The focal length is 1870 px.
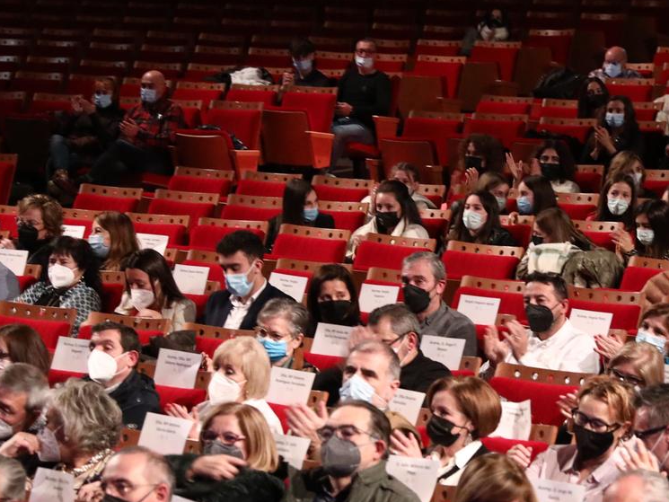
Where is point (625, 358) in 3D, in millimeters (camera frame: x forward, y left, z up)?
(5832, -915, -338)

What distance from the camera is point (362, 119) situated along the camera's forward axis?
42.0ft

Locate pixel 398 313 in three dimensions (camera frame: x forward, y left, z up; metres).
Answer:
(6.73, -0.23, -0.23)

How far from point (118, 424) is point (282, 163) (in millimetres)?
7016

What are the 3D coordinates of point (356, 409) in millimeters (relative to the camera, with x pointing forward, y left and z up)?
(4997, -60, -425)

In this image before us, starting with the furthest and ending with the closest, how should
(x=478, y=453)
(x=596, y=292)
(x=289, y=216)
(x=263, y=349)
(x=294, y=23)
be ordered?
(x=294, y=23) > (x=289, y=216) > (x=596, y=292) > (x=263, y=349) > (x=478, y=453)

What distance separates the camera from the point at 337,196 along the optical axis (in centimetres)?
1071

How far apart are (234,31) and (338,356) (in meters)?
9.59

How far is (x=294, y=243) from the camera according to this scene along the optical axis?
9.41m

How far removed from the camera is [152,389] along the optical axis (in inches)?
261

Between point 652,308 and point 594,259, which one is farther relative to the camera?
point 594,259

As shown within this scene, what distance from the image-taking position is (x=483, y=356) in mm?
7586

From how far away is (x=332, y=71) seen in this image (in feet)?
48.4

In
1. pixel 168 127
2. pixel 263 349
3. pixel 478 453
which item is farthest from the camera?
pixel 168 127

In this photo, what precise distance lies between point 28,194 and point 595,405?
7121 mm

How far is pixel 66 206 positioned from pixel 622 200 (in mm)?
3639

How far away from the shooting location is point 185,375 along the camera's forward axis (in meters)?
6.88

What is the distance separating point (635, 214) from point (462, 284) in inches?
58.6

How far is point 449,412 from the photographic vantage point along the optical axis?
5.37 m

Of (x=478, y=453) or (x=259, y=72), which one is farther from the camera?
(x=259, y=72)

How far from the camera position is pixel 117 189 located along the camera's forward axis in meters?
11.1

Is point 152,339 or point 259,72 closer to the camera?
point 152,339

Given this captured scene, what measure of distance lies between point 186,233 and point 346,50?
579cm
